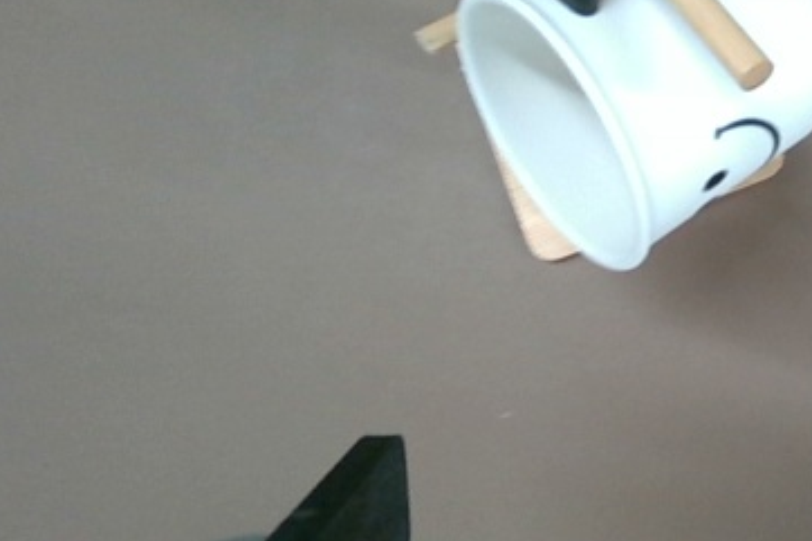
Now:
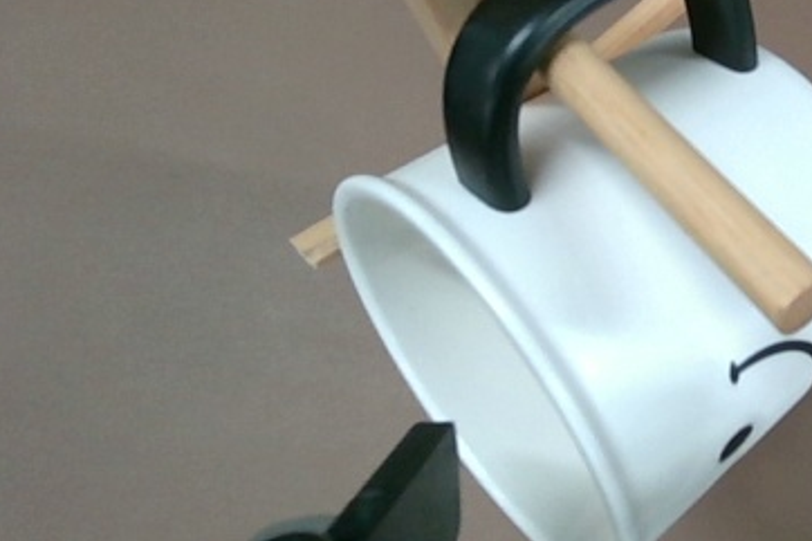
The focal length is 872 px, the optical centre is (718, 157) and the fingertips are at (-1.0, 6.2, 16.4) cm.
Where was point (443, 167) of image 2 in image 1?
out of view
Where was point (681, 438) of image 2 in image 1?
[682, 164]
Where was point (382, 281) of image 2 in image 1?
[484, 60]
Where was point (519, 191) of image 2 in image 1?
[591, 4]
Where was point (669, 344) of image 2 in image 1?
[677, 106]
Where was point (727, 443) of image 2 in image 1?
[710, 178]
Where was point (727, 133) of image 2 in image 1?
out of view
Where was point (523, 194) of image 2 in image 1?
[594, 5]
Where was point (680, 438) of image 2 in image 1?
[681, 165]
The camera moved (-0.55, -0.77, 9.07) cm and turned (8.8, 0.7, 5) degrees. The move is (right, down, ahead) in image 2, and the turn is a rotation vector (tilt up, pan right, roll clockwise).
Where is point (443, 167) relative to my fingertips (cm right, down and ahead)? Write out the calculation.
In image 1: out of view, so can't triangulate
Depth by eye ~ 15.9 cm
Right of the camera = (x - centre x) * depth / focal length = (443 - 718) * 15.9 / 872 = -5.0 cm
Down from the camera = (y - centre y) * depth / focal length = (167 - 157) * 15.9 / 872 = 0.2 cm
From the fingertips = (right, down, depth) - fingertips = (-5.0, 0.2, 15.9) - (-1.0, 6.2, 16.4) = (-4.0, -6.0, -0.5) cm
Would closing now pinch that exact spot? no
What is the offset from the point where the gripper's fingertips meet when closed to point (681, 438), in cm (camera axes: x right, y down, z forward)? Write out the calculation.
In image 1: (682, 164)
Lens distortion: small
Corrected for the turn = (682, 164) rotated by (-8.8, -0.7, -5) degrees = (677, 303)
Shift in y = 303 - 438 = -135 px
Pixels from centre = 303 - 157 = 146 px
Depth = (focal length * move down - pixels from centre * move ahead) / shift = (872 * (-0.77) - 146 * 9.07) / (-135) = (-671.44 - 1324.22) / (-135) = -1995.66 / (-135) = 14.8 cm
Right of the camera = (x - centre x) * depth / focal length = (681 - 718) * 14.8 / 872 = -0.6 cm
Down from the camera = (y - centre y) * depth / focal length = (438 - 157) * 14.8 / 872 = 4.8 cm
From the fingertips = (right, down, depth) - fingertips = (-0.6, 4.8, 14.8) - (-1.0, 6.2, 16.4) = (0.4, -1.4, -1.6) cm
Would closing now pinch that exact spot? maybe
